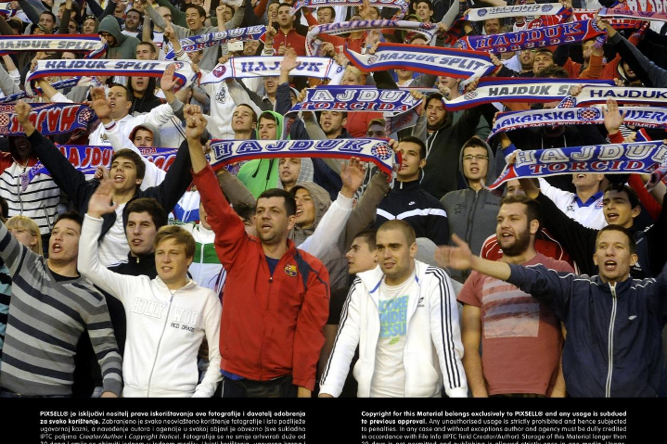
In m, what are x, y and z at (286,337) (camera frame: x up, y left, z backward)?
(-0.67, 0.27, -6.17)

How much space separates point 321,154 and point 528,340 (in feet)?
7.06

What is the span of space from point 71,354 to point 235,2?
982 centimetres

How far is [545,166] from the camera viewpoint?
717 centimetres

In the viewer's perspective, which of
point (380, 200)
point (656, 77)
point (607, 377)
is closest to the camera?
point (607, 377)

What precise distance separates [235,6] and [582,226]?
29.4 ft

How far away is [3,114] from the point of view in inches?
349

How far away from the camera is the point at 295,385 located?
617cm

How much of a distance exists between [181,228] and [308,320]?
3.28 feet

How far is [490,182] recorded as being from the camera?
836cm

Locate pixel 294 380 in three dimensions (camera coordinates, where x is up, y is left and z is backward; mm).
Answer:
(-911, 223, -6102)

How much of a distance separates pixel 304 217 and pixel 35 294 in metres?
2.01

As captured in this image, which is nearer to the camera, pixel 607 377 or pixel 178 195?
pixel 607 377

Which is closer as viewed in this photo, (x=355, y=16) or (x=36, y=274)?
(x=36, y=274)

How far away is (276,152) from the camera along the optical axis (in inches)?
295

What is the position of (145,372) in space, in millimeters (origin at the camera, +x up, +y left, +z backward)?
(-863, 1077, -6082)

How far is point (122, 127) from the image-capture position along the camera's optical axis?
9719mm

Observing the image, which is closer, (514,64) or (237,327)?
(237,327)

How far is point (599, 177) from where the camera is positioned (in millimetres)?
7781

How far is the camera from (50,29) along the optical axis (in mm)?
15461

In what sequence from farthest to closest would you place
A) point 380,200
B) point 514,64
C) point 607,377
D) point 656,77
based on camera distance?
1. point 514,64
2. point 656,77
3. point 380,200
4. point 607,377

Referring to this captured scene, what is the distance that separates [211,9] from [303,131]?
24.5 feet

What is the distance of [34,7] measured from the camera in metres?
16.8
